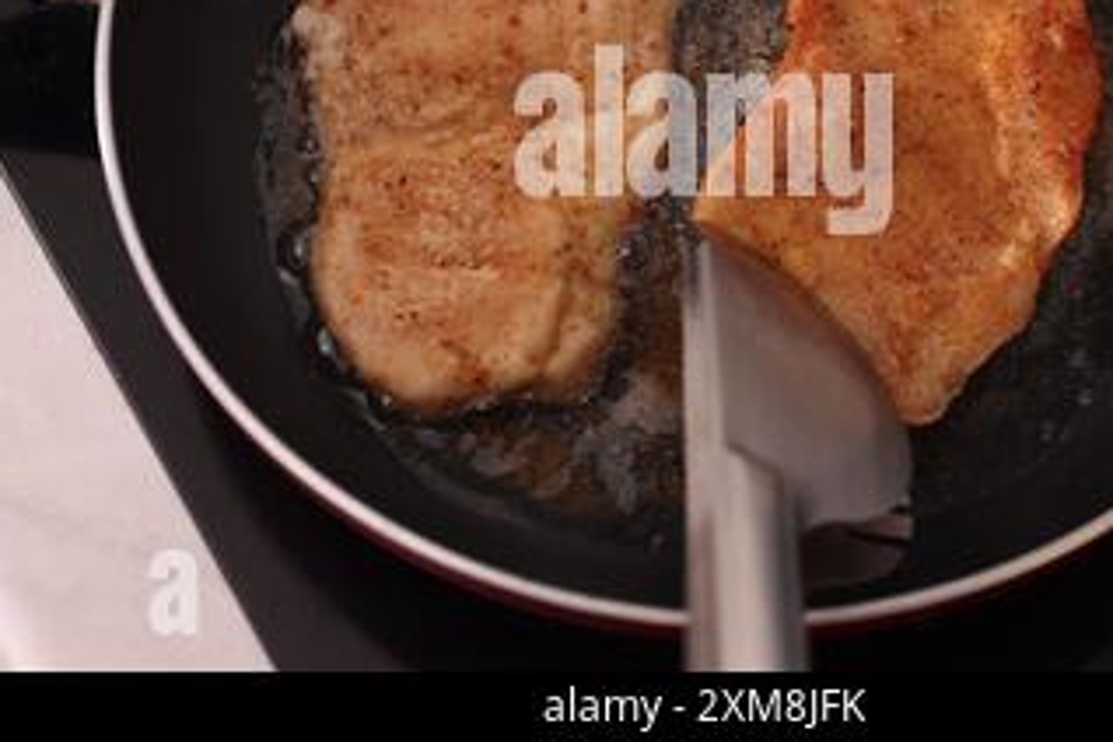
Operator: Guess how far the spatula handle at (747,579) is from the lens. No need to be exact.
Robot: 43 centimetres
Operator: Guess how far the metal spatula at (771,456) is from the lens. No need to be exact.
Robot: 46 centimetres
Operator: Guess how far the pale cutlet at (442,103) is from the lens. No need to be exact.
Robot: 56 centimetres
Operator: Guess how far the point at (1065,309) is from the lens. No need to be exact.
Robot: 55 centimetres
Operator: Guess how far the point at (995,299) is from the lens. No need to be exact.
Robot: 54 centimetres
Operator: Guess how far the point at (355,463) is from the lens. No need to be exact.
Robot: 52 centimetres
